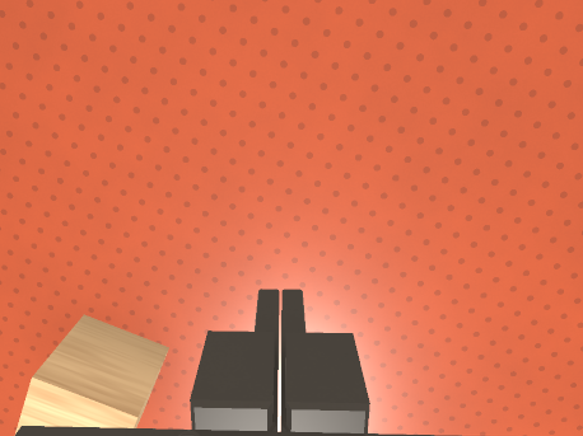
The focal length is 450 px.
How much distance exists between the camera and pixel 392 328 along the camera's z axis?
0.825ft

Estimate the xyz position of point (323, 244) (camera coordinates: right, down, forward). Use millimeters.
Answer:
(16, 13, 235)

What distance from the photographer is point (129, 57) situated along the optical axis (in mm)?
204

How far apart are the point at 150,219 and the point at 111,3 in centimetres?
10.5

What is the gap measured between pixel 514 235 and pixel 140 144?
19.1 cm

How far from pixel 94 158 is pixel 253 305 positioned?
0.114 m

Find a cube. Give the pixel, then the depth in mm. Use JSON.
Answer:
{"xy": [94, 379], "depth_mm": 219}

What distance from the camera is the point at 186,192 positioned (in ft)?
0.744

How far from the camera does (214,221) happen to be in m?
0.232

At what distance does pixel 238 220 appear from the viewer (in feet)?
0.760

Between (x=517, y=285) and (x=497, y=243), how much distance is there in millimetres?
27

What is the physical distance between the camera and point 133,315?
0.830 feet

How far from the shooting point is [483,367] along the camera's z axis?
0.259 m

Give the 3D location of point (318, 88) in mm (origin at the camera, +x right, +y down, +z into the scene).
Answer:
(12, -60, 207)

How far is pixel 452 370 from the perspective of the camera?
260 mm
